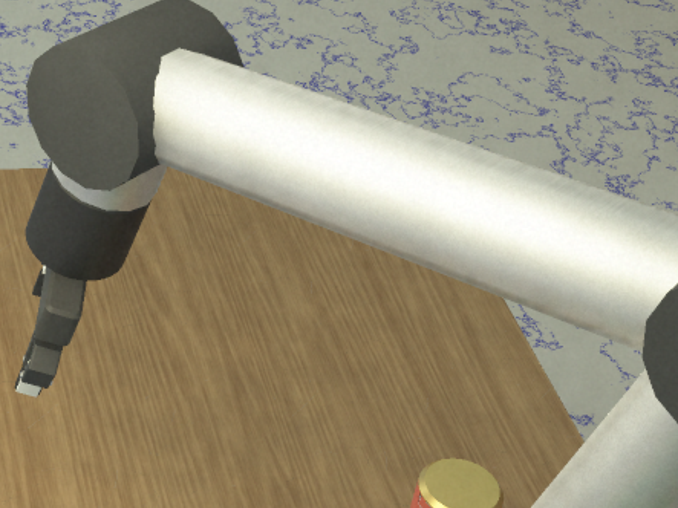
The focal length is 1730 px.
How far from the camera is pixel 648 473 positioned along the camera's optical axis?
0.899 meters

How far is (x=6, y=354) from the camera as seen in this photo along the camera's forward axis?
151.9cm

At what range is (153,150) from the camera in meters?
1.044

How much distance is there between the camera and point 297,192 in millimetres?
980

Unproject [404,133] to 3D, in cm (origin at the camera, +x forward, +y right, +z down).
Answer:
(95.9, 3.6, -6.7)

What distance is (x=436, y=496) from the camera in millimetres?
1300

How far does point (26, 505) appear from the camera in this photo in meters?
1.379

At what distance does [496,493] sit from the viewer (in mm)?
1315

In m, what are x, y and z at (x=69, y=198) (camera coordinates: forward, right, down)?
(1.104, -0.173, -0.036)

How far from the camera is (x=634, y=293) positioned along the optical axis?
34.01 inches

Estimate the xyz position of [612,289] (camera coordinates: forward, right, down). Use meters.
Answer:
(0.871, 0.137, 0.018)

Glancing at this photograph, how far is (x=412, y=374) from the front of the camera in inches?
63.14
